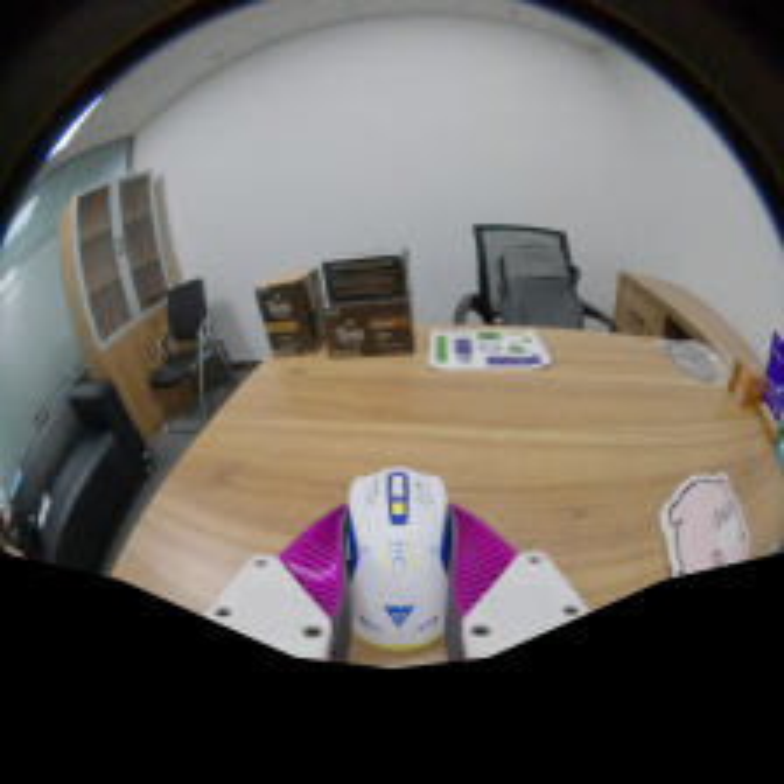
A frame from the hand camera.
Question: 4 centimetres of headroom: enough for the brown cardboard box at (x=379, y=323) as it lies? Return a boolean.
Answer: false

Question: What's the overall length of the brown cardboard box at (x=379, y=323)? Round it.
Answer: It's about 15 centimetres long.

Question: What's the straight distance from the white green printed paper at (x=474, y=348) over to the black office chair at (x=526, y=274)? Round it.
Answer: Approximately 72 centimetres.

